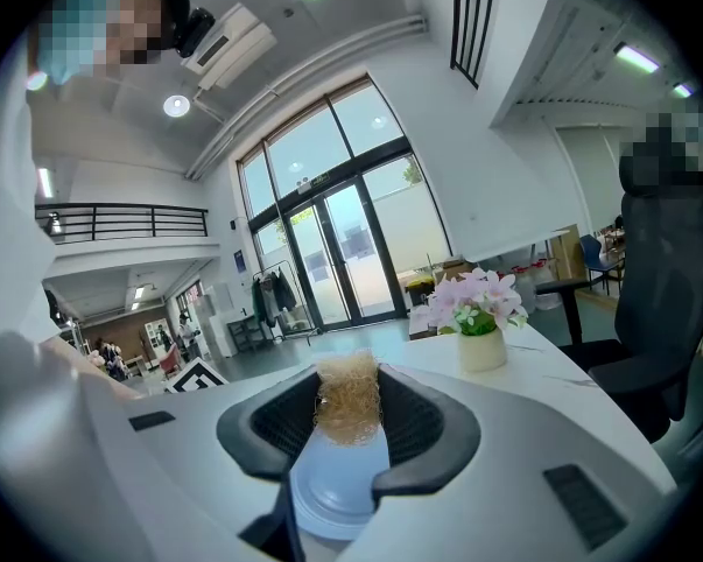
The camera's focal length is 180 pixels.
Prompt: Where along the depth axis is the surface at (294, 171), counting from the camera (feet)? Return JSON.
Response: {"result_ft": 9.7}

Prompt: Which one is closer to the lens, the surface at (393, 130) or the surface at (266, 343), in this image? Return JSON.
Response: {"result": "surface at (393, 130)"}

Prompt: How far away does the surface at (420, 173) sit from the point where this was shot (feet)? Return JSON.
Response: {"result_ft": 7.6}

Prompt: Between the surface at (276, 139) and the surface at (475, 331), what's closest to the camera? Return JSON.
Response: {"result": "surface at (475, 331)"}

Prompt: Estimate the real-world distance between the surface at (314, 198) and the surface at (393, 130). (Unit: feet) Return JSON.
Response: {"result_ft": 5.9}

Prompt: what is distance of the surface at (314, 198) to the camera
(Unit: feet) Return JSON.
Response: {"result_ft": 9.5}

Prompt: I'm wondering how far the surface at (276, 139) is from the surface at (266, 343). (Unit: feet) Return JSON.
Response: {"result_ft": 14.5}

Prompt: Compute the norm of the vector from the surface at (475, 331) to the surface at (294, 171). (Unit: feet) Return JSON.
Response: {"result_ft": 12.1}

